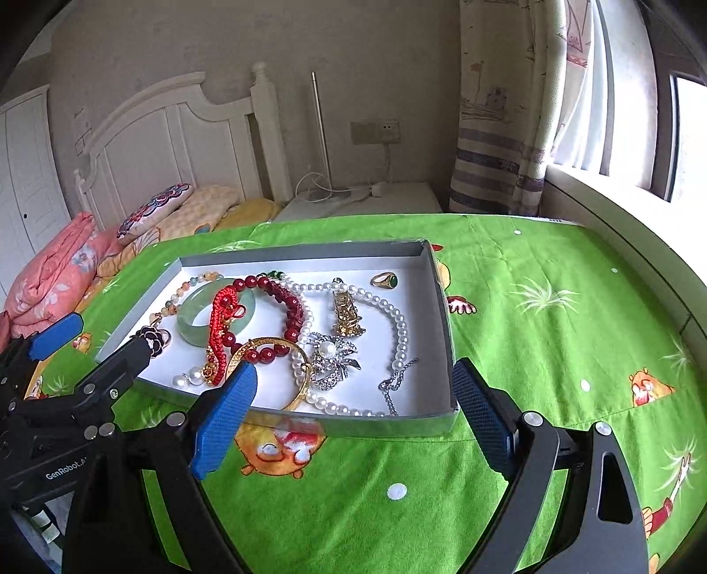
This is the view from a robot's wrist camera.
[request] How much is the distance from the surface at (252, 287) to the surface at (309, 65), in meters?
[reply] 0.941m
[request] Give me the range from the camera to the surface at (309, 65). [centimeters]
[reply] 71.2cm
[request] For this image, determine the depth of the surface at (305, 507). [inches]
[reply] 4.2in
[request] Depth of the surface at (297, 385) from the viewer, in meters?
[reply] 0.171m
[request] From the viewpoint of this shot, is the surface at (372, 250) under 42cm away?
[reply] Yes
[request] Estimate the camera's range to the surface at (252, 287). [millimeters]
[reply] 233mm
